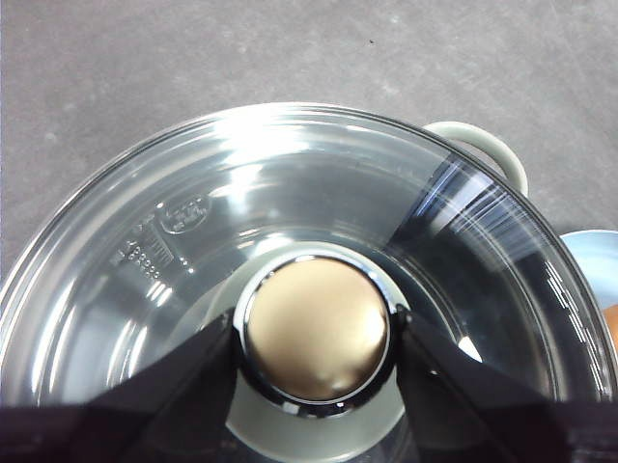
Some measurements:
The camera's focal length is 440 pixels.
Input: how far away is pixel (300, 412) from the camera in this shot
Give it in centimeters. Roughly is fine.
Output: Approximately 11 centimeters.
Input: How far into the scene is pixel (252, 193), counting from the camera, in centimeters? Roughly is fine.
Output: Maybe 20 centimeters.
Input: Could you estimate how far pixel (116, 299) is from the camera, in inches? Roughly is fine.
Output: It's roughly 7 inches from the lens.
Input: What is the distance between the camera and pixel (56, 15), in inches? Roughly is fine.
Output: Estimated at 16 inches.
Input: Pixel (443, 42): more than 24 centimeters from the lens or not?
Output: Yes
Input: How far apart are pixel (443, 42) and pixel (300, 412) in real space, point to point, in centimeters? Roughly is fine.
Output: Around 41 centimeters.
